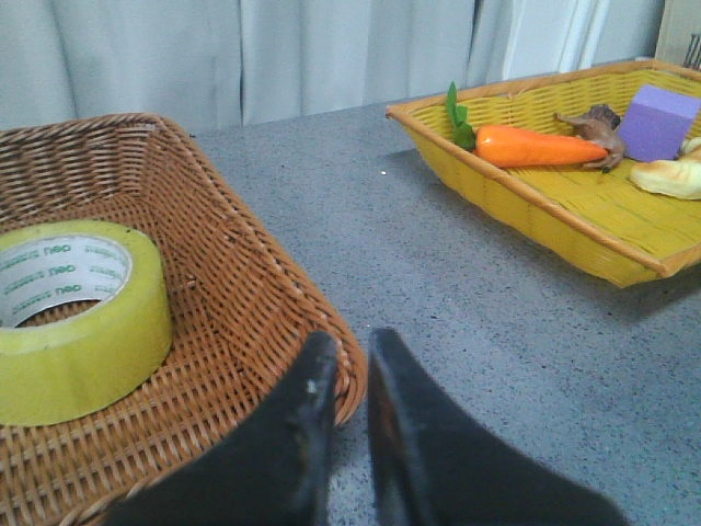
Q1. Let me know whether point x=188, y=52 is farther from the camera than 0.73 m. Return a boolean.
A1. False

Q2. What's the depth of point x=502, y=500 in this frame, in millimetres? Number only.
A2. 54

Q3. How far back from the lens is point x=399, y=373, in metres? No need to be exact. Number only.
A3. 0.09

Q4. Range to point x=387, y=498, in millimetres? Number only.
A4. 65

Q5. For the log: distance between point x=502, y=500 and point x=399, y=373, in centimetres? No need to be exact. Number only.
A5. 4

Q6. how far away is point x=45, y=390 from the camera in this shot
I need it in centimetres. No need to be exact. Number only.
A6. 25

